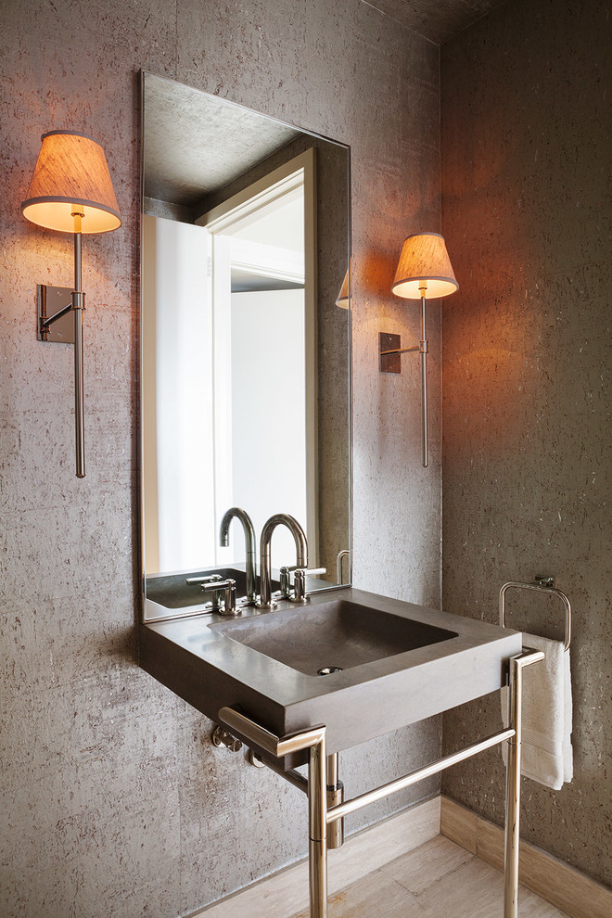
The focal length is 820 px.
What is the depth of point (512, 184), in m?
1.96
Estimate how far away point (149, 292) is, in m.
1.66
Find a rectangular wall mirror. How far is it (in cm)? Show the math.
Pixel: (241, 340)
Edges: (237, 107), (241, 592)
Apparent span = sqrt((241 - 237)^2 + (592 - 107)^2) = 485 px
Real span: about 104.9 cm
Depth = focal length * real span / apparent span = 820 * 104.9 / 485 = 177.4 cm
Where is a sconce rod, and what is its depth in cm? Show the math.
Pixel: (78, 351)
Edges: (76, 214), (80, 478)
Apparent span = sqrt((80 - 76)^2 + (478 - 214)^2) = 264 px
Real span: about 47.5 cm
Depth = focal length * real span / apparent span = 820 * 47.5 / 264 = 147.5 cm
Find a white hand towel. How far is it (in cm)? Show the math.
Pixel: (546, 714)
Edges: (544, 638), (548, 786)
Apparent span = sqrt((548 - 544)^2 + (786 - 638)^2) = 148 px
Real span: about 32.8 cm
Depth = focal length * real span / apparent span = 820 * 32.8 / 148 = 181.7 cm
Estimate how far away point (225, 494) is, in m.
1.76
